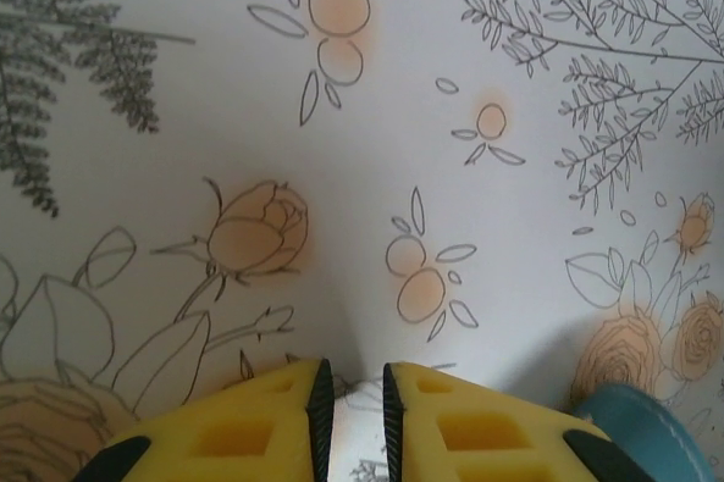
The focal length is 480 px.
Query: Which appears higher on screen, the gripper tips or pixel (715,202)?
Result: In the 2D image, pixel (715,202) appears higher than the gripper tips.
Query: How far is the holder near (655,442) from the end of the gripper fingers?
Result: 7.2cm, roughly.
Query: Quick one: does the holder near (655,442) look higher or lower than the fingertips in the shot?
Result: In the shot, the holder near (655,442) appears lower than the fingertips.
